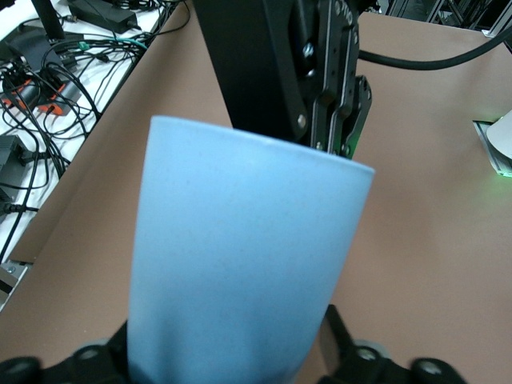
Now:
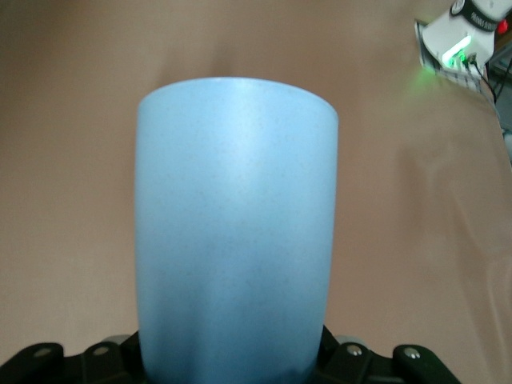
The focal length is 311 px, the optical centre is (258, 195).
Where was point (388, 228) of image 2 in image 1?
out of view
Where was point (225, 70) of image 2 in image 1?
hidden
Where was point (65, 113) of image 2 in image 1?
[99, 320]
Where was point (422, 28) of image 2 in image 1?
[485, 129]
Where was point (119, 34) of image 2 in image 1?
hidden
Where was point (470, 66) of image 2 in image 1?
out of view
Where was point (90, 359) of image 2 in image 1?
on the gripper
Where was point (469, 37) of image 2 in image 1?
out of view
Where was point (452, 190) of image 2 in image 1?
out of view
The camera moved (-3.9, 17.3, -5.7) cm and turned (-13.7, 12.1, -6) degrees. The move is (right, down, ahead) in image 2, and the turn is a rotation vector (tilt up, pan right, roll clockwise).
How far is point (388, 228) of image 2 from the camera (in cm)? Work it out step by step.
Match in image 1: out of view, so can't triangulate
Estimated depth: about 60.3 cm
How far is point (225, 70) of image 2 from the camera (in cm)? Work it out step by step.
Match in image 1: hidden, so can't triangulate
Estimated depth: about 60.1 cm
